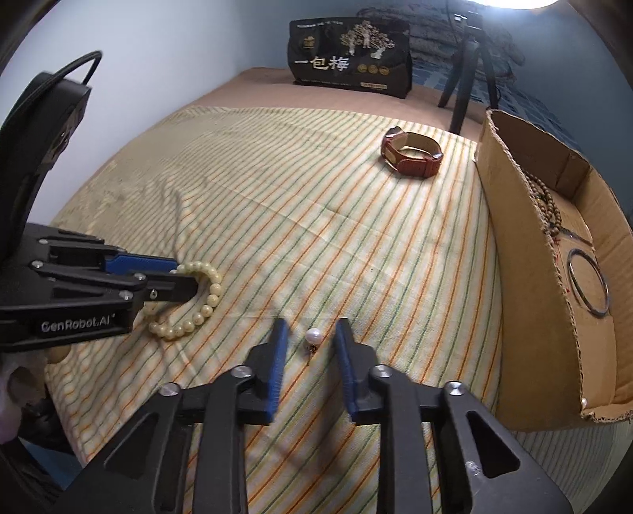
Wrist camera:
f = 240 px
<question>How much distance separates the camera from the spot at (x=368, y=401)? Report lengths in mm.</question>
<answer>67</answer>
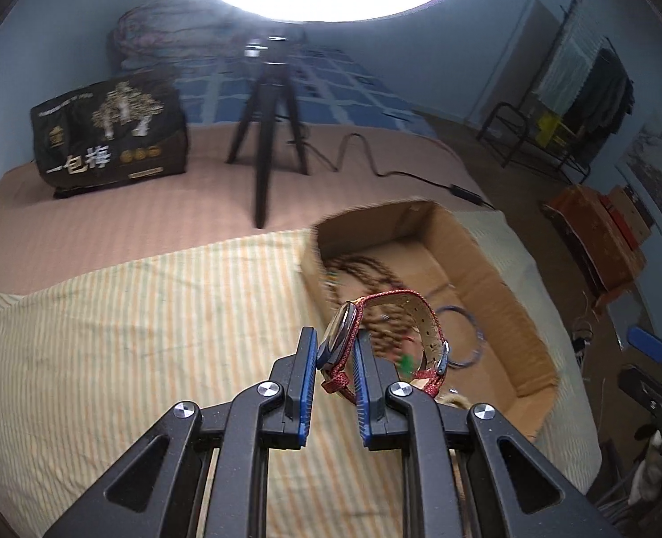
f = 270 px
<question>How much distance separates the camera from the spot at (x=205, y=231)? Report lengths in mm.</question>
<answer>267</answer>
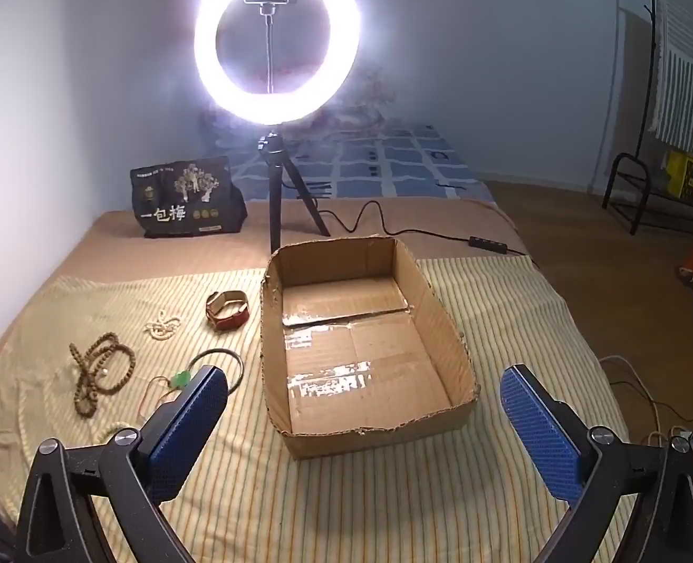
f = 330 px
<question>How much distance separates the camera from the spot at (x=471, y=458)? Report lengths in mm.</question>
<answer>238</answer>
